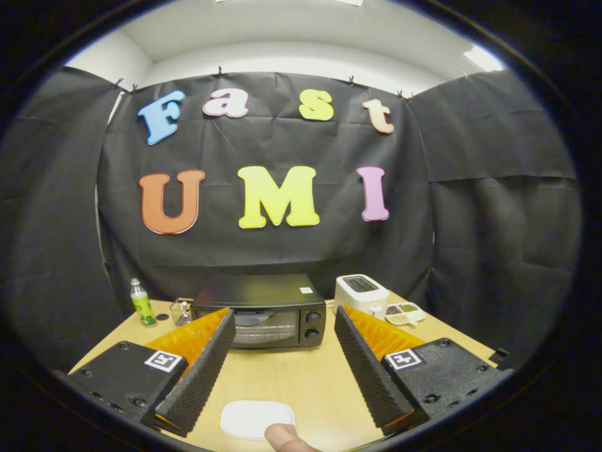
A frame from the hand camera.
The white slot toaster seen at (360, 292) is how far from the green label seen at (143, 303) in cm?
68.4
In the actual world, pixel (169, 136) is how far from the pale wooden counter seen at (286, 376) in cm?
117.6
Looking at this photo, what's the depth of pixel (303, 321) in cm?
44.4
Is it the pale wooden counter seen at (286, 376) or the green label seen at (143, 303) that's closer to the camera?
pale wooden counter
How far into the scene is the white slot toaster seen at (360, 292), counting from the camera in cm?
55.2
